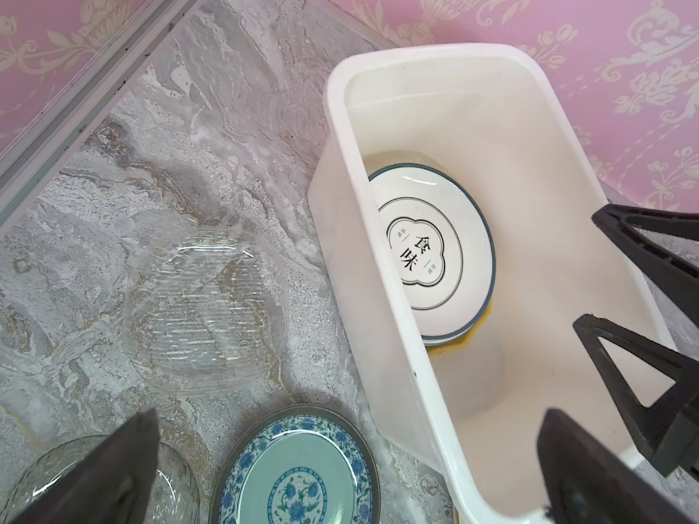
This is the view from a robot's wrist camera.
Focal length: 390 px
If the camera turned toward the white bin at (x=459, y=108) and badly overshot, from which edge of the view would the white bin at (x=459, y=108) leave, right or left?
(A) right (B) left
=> (B) left
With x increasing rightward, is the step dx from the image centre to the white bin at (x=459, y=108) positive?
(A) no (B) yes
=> (B) yes
